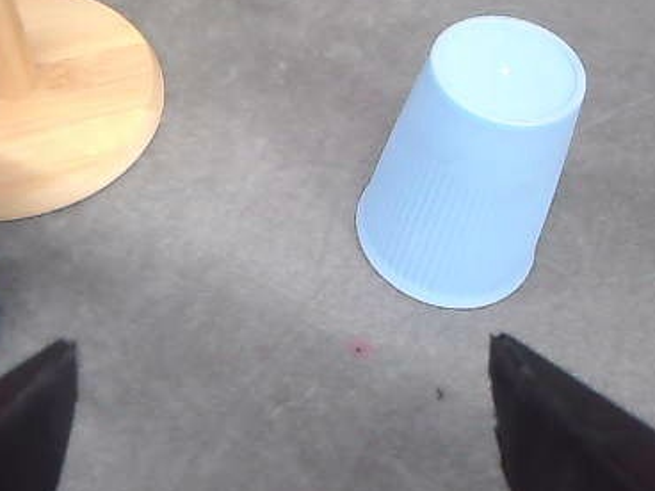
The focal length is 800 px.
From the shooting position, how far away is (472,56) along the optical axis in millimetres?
295

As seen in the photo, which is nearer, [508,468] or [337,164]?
[508,468]

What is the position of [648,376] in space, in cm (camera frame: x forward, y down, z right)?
(35.6, 5.4, 13.5)

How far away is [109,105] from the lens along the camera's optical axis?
1.266 ft

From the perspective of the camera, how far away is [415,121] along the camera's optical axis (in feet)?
1.017

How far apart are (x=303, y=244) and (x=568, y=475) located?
0.274m

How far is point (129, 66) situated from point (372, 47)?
0.136m

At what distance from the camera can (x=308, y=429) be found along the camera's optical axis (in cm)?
32.7

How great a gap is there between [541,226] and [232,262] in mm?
137

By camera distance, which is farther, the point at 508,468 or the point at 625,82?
the point at 625,82

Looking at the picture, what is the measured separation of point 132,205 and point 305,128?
0.097m

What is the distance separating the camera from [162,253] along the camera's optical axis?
0.360 m

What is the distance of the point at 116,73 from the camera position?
397mm

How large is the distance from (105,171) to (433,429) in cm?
18.5

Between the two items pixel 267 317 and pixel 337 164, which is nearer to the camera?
pixel 267 317

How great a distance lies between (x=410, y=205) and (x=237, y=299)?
86 mm

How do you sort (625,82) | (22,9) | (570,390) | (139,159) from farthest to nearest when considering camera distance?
(625,82), (22,9), (139,159), (570,390)

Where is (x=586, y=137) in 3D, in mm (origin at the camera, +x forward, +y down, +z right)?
(425, -56, 135)

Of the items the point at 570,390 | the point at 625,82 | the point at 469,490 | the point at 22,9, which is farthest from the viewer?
the point at 625,82

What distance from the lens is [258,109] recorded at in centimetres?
41.2

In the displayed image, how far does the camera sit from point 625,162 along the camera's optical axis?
418 millimetres

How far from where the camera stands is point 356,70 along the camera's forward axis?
434 mm

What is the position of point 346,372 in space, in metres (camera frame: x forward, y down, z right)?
(0.341, 0.053, 0.008)
